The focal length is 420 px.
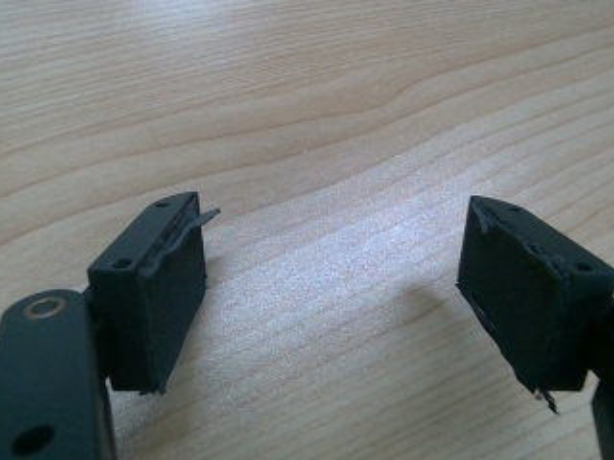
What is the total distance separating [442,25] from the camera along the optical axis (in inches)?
6.51

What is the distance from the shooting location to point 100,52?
0.444 ft

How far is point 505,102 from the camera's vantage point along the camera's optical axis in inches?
5.86

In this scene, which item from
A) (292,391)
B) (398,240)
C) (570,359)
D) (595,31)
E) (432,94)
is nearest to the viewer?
(570,359)

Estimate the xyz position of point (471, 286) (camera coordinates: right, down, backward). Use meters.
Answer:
(0.040, 0.014, -0.101)

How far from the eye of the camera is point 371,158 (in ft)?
0.42

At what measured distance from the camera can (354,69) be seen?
0.482 ft

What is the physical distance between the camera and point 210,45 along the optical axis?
0.471 ft

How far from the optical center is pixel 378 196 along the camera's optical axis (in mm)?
122

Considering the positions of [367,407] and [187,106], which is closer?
[367,407]

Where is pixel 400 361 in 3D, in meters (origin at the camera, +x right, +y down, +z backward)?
(0.022, 0.032, -0.100)

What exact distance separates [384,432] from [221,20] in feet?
0.47

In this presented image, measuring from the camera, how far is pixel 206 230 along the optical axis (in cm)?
11.0

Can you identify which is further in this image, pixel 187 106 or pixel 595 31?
pixel 595 31

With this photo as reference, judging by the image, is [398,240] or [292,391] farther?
[398,240]

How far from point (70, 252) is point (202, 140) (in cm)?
4.7

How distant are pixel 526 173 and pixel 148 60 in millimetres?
129

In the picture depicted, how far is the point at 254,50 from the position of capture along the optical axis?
0.14 metres

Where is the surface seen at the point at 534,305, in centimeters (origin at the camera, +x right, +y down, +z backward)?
(4.0, 1.3, -7.3)

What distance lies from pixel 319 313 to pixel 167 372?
4.1 centimetres

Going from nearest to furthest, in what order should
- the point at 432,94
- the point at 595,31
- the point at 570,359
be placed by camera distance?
the point at 570,359 < the point at 432,94 < the point at 595,31

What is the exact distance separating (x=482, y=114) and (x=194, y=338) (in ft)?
0.39

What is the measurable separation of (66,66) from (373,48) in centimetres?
10.5
